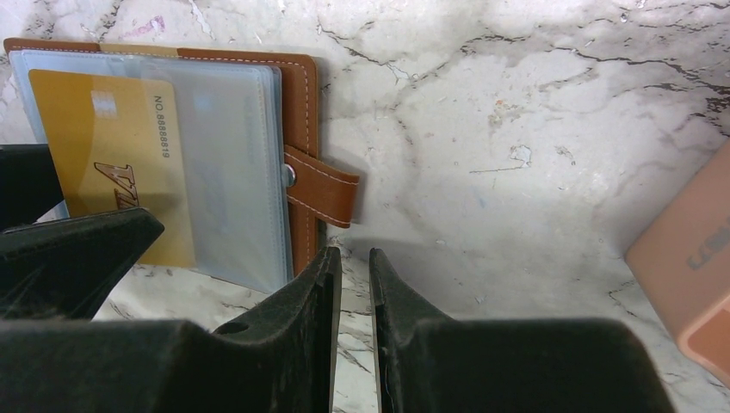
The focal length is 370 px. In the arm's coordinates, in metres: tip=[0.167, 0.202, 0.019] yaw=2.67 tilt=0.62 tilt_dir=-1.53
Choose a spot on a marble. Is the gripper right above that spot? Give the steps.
Marble: pixel (525, 120)
Where the gripper would land: (361, 247)
Error right in the image ≈ 0.057 m
Error up in the image ≈ 0.054 m
Image right, in the arm's axes = (cos(yaw), sin(yaw)) = (cos(2.67), sin(2.67)) = (-0.891, 0.454)
Image up, in the arm's axes = (-sin(yaw), cos(yaw)) = (-0.454, -0.891)
Move = error right × image right + error up × image up = 0.057 × (-0.891, 0.454) + 0.054 × (-0.454, -0.891) = (-0.075, -0.022) m
Target = tip + move = (0.167, 0.202) + (-0.075, -0.022) = (0.092, 0.180) m
Length of the move = √((-0.075)² + (-0.022)²) = 0.078 m
Lined up (within 0.02 m)? 0.078 ≥ 0.02, so no
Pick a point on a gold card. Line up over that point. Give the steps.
Gold card: pixel (108, 114)
Where the gripper would land: (361, 247)
Error right in the image ≈ -0.095 m
Error up in the image ≈ 0.055 m
Image right, in the arm's axes = (cos(yaw), sin(yaw)) = (cos(2.67), sin(2.67)) = (-0.891, 0.454)
Image up, in the arm's axes = (-sin(yaw), cos(yaw)) = (-0.454, -0.891)
Move = error right × image right + error up × image up = -0.095 × (-0.891, 0.454) + 0.055 × (-0.454, -0.891) = (0.060, -0.092) m
Target = tip + move = (0.167, 0.202) + (0.060, -0.092) = (0.227, 0.110) m
Length of the move = √(0.060² + (-0.092)²) = 0.110 m
Lined up before the move (within 0.02 m)? 0.110 ≥ 0.02, so no
